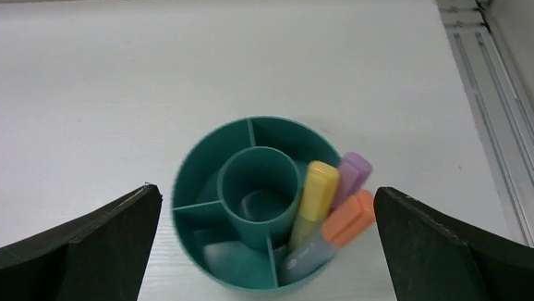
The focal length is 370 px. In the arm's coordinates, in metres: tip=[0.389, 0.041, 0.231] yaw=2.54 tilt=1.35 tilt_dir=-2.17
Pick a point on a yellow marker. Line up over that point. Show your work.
Yellow marker: pixel (321, 179)
Spot straight below the gripper: (272, 258)
Gap right in the picture ≈ 0.036 m
Gap up in the picture ≈ 0.048 m
Picture right, in the arm's axes = (cos(yaw), sin(yaw)) = (cos(2.54), sin(2.54)) = (-0.824, 0.566)
Picture up, in the arm's axes = (-sin(yaw), cos(yaw)) = (-0.566, -0.824)
Move = gap right * picture right + gap up * picture up = 0.036 * (-0.824, 0.566) + 0.048 * (-0.566, -0.824) = (-0.057, -0.019) m
Target = tip + move = (0.389, 0.041) + (-0.057, -0.019) = (0.332, 0.022) m
Distance to move = sqrt((-0.057)^2 + (-0.019)^2) = 0.060 m
Lined up before the move (within 0.02 m)? 0.060 >= 0.02, so no
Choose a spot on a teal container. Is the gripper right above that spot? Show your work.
Teal container: pixel (237, 188)
Spot straight below the gripper: (272, 258)
Gap right in the picture ≈ -0.031 m
Gap up in the picture ≈ 0.067 m
Picture right, in the arm's axes = (cos(yaw), sin(yaw)) = (cos(2.54), sin(2.54)) = (-0.824, 0.566)
Picture up, in the arm's axes = (-sin(yaw), cos(yaw)) = (-0.566, -0.824)
Move = gap right * picture right + gap up * picture up = -0.031 * (-0.824, 0.566) + 0.067 * (-0.566, -0.824) = (-0.012, -0.073) m
Target = tip + move = (0.389, 0.041) + (-0.012, -0.073) = (0.377, -0.032) m
Distance to move = sqrt((-0.012)^2 + (-0.073)^2) = 0.074 m
Lined up (within 0.02 m)? 0.074 >= 0.02, so no
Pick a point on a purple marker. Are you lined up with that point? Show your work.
Purple marker: pixel (355, 169)
Spot straight below the gripper: (272, 258)
Gap right in the picture ≈ 0.061 m
Gap up in the picture ≈ 0.056 m
Picture right, in the arm's axes = (cos(yaw), sin(yaw)) = (cos(2.54), sin(2.54)) = (-0.824, 0.566)
Picture up, in the arm's axes = (-sin(yaw), cos(yaw)) = (-0.566, -0.824)
Move = gap right * picture right + gap up * picture up = 0.061 * (-0.824, 0.566) + 0.056 * (-0.566, -0.824) = (-0.082, -0.012) m
Target = tip + move = (0.389, 0.041) + (-0.082, -0.012) = (0.307, 0.029) m
Distance to move = sqrt((-0.082)^2 + (-0.012)^2) = 0.083 m
Lined up (within 0.02 m)? 0.083 >= 0.02, so no
